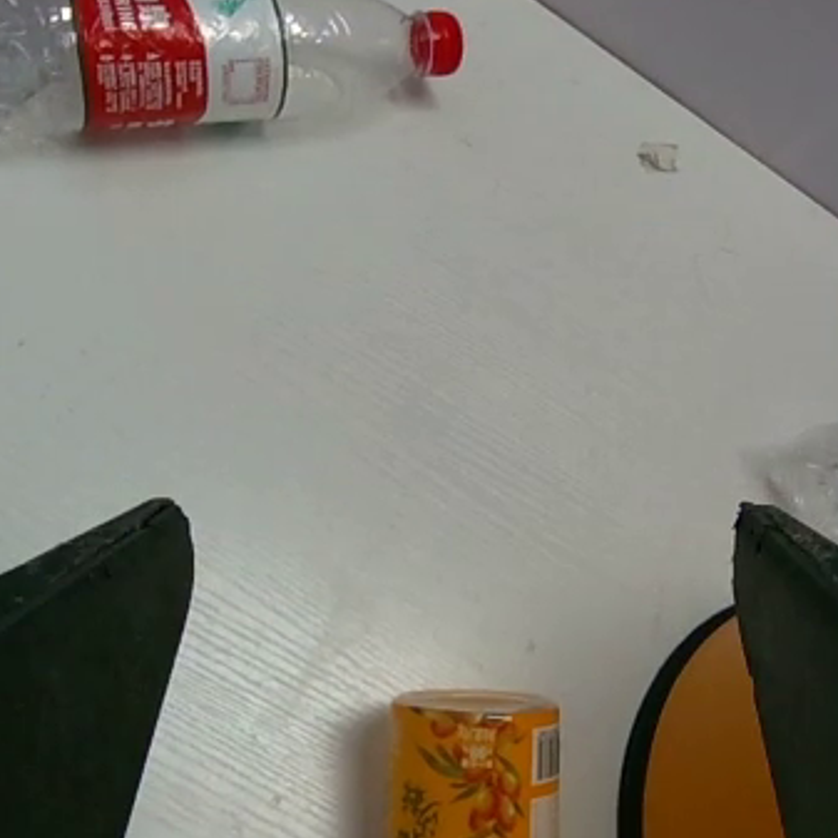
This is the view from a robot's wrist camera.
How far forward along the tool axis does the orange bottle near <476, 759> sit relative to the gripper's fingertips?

It's 36 mm.

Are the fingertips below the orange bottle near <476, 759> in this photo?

No.

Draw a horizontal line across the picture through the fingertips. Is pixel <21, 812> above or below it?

Pixel <21, 812> appears below the fingertips in the picture.

